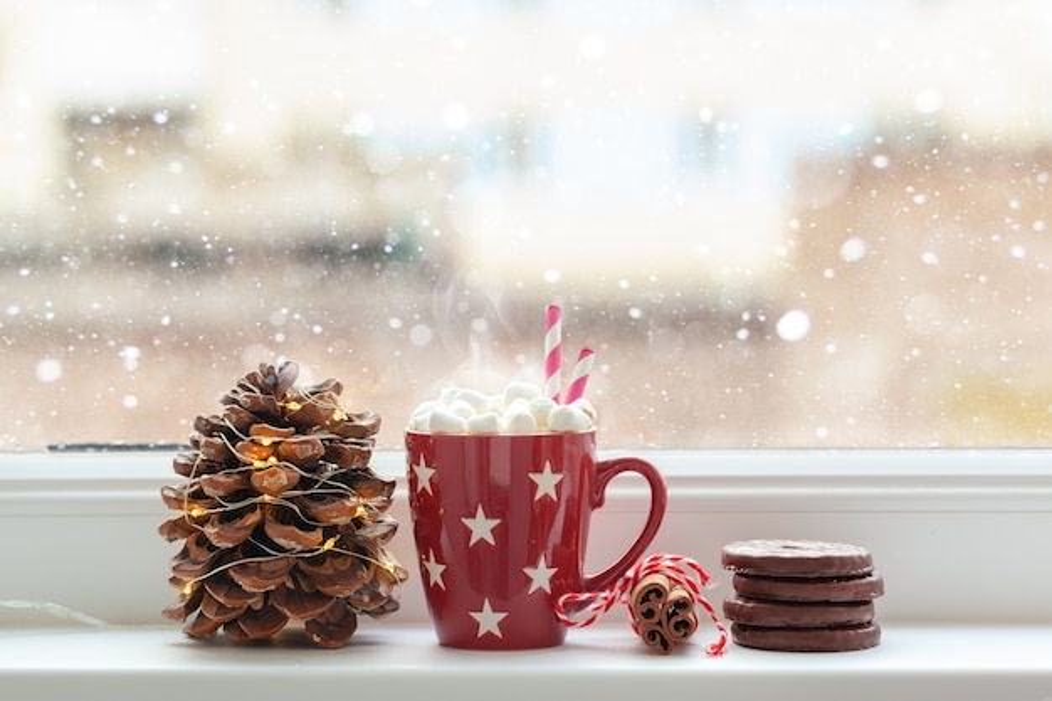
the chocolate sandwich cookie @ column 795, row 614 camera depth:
37.9 inches.
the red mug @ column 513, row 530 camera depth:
38.5 inches.
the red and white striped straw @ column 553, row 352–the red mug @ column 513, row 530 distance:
3.7 inches.
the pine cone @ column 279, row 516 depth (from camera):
38.7 inches.
